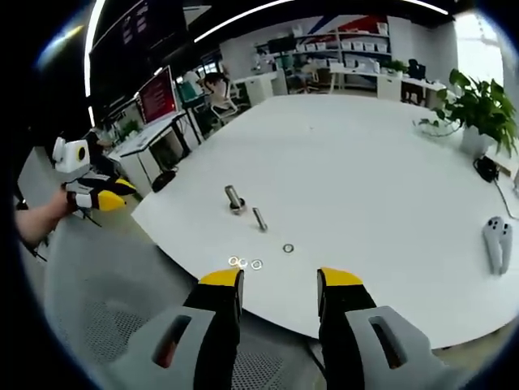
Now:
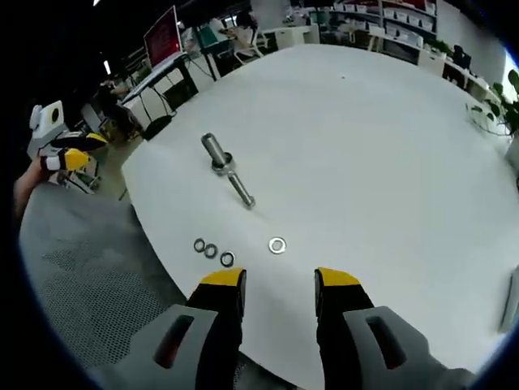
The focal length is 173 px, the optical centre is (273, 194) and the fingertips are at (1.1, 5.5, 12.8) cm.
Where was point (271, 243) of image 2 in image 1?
[284, 248]
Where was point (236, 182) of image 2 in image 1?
[257, 214]
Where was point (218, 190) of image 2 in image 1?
[237, 223]
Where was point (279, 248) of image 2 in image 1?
[290, 250]
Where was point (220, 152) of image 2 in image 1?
[237, 198]
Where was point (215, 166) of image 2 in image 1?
[232, 208]
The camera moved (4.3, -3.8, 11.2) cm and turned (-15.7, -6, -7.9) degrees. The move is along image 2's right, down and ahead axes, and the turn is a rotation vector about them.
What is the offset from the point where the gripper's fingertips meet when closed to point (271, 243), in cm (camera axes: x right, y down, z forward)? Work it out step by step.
Same point in image 1: (284, 248)
Lens distortion: small
With the camera's turn undone = (284, 248) rotated by (15.7, 6, 7.9) degrees = (297, 202)
Disparity in y = 202 - 243 = -41 px
Pixels from centre = 202 - 194 = 8 px
Depth = (focal length * move down - pixels from centre * move ahead) / disparity = (173 * (-3.8) - 8 * 11.2) / (-41) = (-657.4 - 89.6) / (-41) = -747 / (-41) = 18.2 cm
Right of the camera ~ -0.3 cm
Down from the camera ~ 5.3 cm
From the fingertips = (right, down, depth) - fingertips = (-0.3, 5.3, 18.2) - (1.1, 5.5, 12.8) = (-1.4, -0.2, 5.4) cm
Would the fingertips close on that exact spot? no
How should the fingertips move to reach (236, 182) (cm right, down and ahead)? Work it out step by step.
Same point in image 1: (257, 214)
Lens distortion: small
With the camera's turn undone = (257, 214) rotated by (15.7, 6, 7.9) degrees = (276, 165)
Disparity in x = 276 - 236 = 40 px
Pixels from centre = 276 - 273 = 3 px
Depth = (focal length * move right - pixels from centre * move ahead) / disparity = (173 * 4.3 - 3 * 11.2) / 40 = (743.9 - 33.6) / 40 = 710.3 / 40 = 17.8 cm
Right of the camera = (x - centre x) * depth / focal length = (236 - 273) * 17.8 / 173 = -3.8 cm
Down from the camera = (y - centre y) * depth / focal length = (182 - 194) * 17.8 / 173 = -1.2 cm
From the fingertips = (right, down, depth) - fingertips = (-3.8, -1.2, 17.8) - (1.1, 5.5, 12.8) = (-4.9, -6.7, 5.0) cm
Would the fingertips close on that exact spot? no
